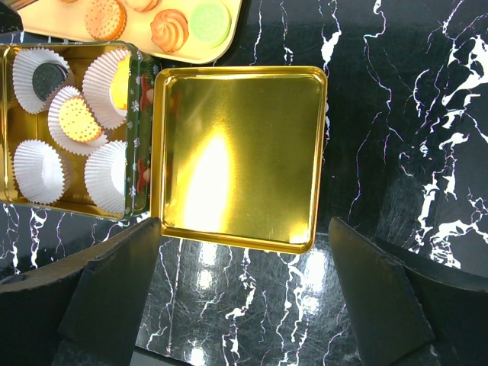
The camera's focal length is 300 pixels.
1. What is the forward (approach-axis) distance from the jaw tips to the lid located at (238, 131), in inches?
6.1in in the pointing direction.
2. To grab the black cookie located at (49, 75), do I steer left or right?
The black cookie located at (49, 75)? left.
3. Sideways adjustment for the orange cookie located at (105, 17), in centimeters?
Maybe 14.8cm to the left.
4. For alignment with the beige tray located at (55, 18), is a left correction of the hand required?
Yep
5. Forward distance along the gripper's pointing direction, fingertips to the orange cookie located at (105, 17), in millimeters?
Still 261mm.
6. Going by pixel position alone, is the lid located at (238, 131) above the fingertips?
Yep.
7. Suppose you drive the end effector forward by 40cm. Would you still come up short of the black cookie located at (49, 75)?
Nope
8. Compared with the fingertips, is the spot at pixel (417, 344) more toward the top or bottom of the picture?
The spot at pixel (417, 344) is closer to the bottom edge than the fingertips.
